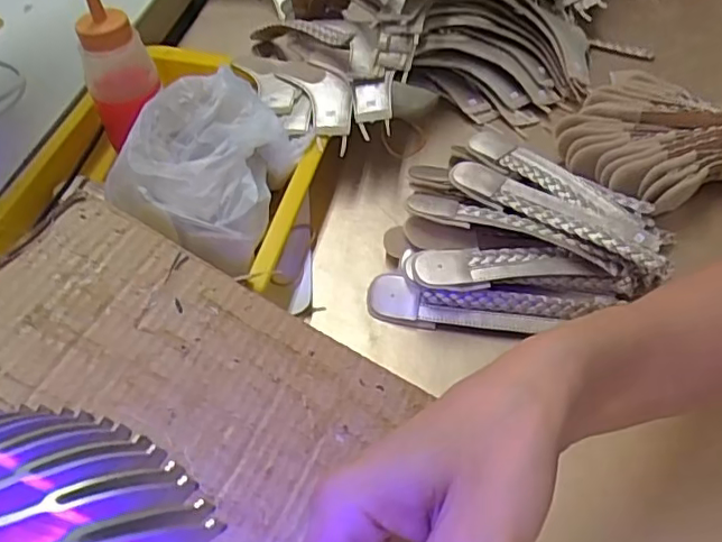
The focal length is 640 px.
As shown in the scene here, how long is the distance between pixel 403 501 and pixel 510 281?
0.768ft

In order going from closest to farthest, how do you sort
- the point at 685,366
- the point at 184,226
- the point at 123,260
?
the point at 685,366
the point at 123,260
the point at 184,226

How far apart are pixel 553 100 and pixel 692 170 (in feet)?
0.463

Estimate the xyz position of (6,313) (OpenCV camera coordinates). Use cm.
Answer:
(-17.6, 2.1, 31.5)

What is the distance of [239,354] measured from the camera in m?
0.341

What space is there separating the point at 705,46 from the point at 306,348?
1.681 ft

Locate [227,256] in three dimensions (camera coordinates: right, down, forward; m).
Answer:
(-0.084, -0.009, 0.398)

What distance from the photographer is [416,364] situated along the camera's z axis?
1.306 feet

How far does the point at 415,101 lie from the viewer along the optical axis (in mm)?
548

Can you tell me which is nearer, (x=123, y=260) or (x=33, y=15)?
(x=123, y=260)

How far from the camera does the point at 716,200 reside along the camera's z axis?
479 millimetres

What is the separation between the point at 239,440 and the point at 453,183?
23.0 cm

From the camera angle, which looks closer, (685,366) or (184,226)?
(685,366)

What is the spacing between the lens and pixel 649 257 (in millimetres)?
403

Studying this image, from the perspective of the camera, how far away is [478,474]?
0.637 ft

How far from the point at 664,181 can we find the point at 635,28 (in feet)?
0.829

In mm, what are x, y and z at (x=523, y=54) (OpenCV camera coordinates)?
(142, -189, 555)

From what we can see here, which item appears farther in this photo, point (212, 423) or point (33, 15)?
point (33, 15)

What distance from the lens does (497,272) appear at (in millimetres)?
403

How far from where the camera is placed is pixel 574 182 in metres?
0.449

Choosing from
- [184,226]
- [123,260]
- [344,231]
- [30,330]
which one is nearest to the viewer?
[30,330]

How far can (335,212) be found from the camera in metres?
0.472

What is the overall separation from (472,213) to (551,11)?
288 millimetres
